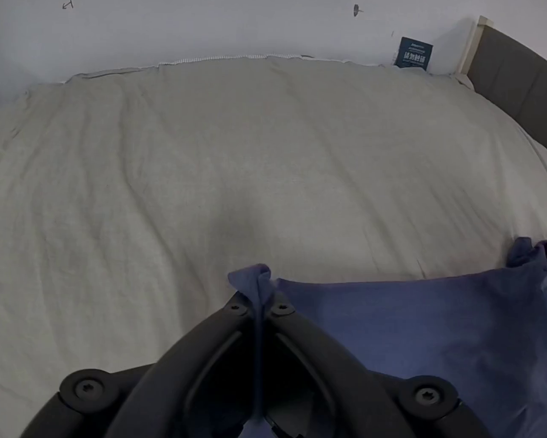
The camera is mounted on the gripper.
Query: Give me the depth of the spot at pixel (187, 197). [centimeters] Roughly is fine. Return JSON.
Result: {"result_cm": 29}
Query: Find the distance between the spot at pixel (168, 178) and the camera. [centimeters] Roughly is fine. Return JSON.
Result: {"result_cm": 30}
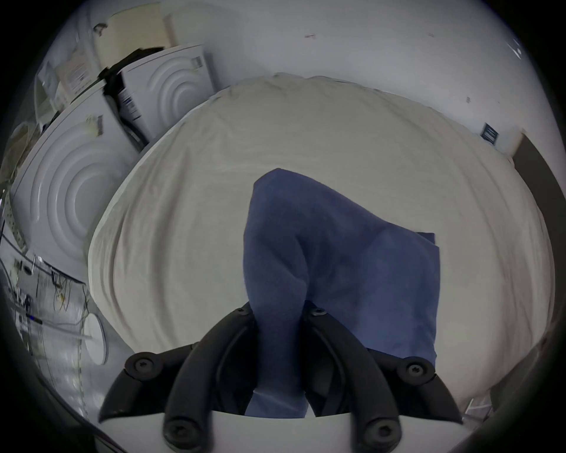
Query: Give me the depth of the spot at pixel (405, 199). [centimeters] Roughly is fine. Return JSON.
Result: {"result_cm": 21}
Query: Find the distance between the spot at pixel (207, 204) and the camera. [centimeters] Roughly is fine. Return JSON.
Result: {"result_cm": 24}
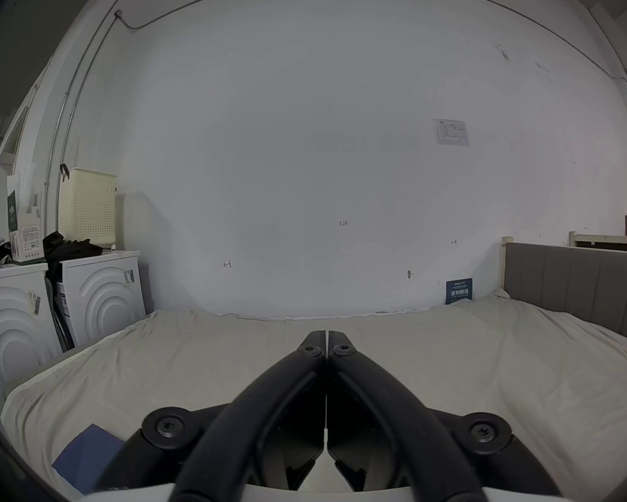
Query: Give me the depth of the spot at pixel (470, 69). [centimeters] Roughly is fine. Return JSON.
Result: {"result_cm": 96}
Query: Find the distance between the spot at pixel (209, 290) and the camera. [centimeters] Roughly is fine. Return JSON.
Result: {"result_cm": 126}
